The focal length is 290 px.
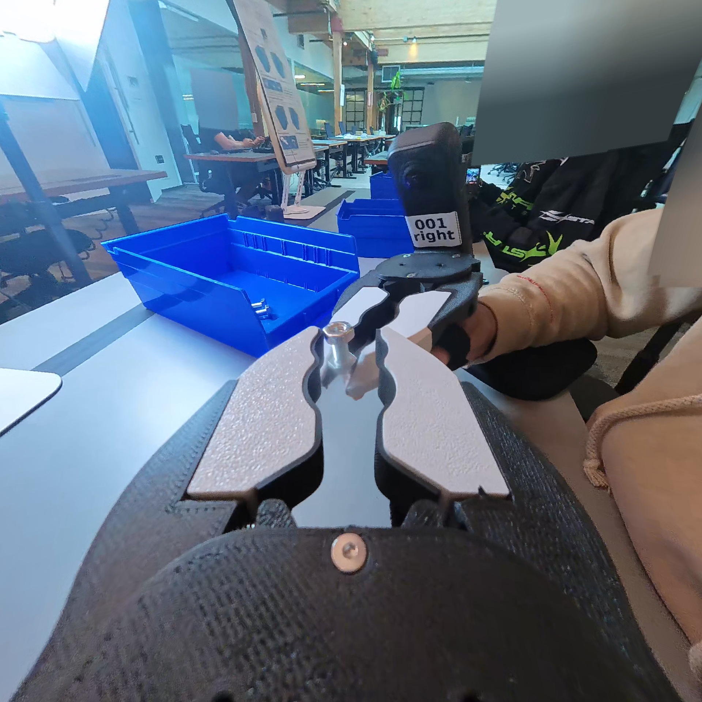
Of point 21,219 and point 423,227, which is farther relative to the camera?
point 21,219

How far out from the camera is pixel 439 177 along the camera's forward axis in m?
0.191

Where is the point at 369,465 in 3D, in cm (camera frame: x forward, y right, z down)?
(25.1, 1.6, 9.7)

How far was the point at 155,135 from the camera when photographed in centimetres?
479.2

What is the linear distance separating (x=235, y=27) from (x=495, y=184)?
6.771 meters

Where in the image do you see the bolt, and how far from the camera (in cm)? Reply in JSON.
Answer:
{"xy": [334, 357], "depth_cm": 15.1}

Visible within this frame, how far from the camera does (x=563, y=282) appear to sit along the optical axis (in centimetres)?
31.0

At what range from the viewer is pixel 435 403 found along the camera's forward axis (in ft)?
0.283

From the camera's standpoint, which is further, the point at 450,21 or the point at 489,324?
the point at 450,21

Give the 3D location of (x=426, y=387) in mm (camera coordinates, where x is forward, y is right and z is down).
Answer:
(92, 24, 11)

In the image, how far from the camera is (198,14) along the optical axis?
446.1 cm

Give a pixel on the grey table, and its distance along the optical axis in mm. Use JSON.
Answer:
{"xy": [114, 418], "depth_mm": 292}

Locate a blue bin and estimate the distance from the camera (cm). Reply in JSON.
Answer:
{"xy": [190, 273], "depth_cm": 32.4}

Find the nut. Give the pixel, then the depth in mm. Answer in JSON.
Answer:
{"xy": [337, 330], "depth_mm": 145}

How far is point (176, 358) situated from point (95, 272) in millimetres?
2874

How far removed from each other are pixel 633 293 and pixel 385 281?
0.874 feet

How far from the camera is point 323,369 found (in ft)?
0.514

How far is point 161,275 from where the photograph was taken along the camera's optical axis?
1.209 feet

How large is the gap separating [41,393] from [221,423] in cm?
37.7

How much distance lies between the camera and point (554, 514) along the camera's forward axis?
0.060 m

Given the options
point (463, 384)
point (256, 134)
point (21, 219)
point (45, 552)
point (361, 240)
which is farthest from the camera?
point (256, 134)
